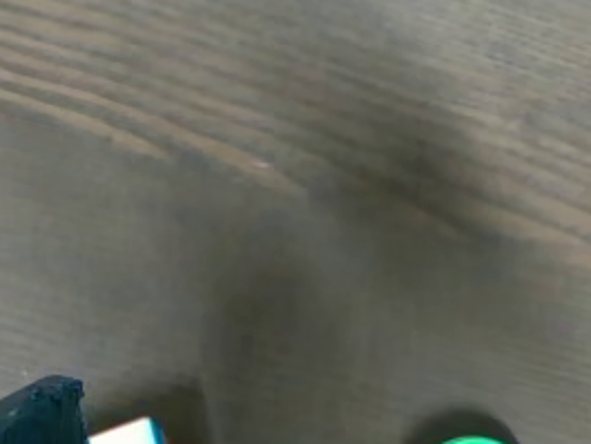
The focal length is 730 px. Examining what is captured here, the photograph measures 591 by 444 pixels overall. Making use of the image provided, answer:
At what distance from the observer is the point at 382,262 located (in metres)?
0.32

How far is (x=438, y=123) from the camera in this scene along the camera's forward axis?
0.34 meters

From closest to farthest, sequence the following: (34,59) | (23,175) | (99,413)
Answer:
(99,413)
(23,175)
(34,59)

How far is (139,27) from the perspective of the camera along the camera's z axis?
356mm

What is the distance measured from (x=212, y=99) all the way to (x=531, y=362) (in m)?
0.18

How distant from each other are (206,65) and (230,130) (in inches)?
1.45

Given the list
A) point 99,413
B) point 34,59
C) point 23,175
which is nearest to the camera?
point 99,413

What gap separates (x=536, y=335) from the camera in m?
0.31

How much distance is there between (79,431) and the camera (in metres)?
0.10

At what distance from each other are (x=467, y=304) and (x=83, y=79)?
0.20m

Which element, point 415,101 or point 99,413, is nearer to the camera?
point 99,413

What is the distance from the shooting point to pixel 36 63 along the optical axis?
1.133 feet

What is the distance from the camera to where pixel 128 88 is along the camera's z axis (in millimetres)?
343

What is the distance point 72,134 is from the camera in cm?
33.2

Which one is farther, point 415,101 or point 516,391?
point 415,101

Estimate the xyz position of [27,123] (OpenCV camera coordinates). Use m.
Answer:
(-0.113, -0.043, 0.333)

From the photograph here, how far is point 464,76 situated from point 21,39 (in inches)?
8.24

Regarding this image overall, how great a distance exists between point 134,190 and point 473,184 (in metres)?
0.15

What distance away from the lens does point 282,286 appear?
310 millimetres

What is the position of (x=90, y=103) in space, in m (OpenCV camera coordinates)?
(-0.089, -0.053, 0.339)

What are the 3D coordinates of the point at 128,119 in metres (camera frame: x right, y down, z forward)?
(-0.072, -0.046, 0.337)

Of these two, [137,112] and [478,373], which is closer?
[478,373]

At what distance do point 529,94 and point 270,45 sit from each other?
133 millimetres
